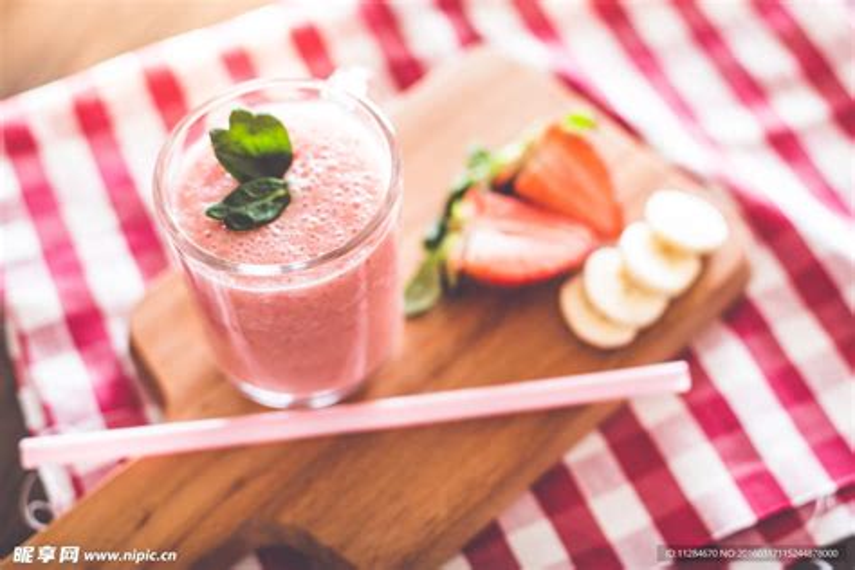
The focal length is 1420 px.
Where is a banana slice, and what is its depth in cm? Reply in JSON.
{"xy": [619, 291], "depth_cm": 45.8}
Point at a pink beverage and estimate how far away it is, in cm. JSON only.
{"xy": [296, 260], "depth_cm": 38.9}
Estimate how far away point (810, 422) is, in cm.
46.6
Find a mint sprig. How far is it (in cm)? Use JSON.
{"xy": [253, 170], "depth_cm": 39.4}
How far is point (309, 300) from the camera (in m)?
0.40
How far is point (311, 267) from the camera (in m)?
0.38
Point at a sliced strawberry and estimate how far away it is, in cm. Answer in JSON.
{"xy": [518, 242], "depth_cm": 46.8}
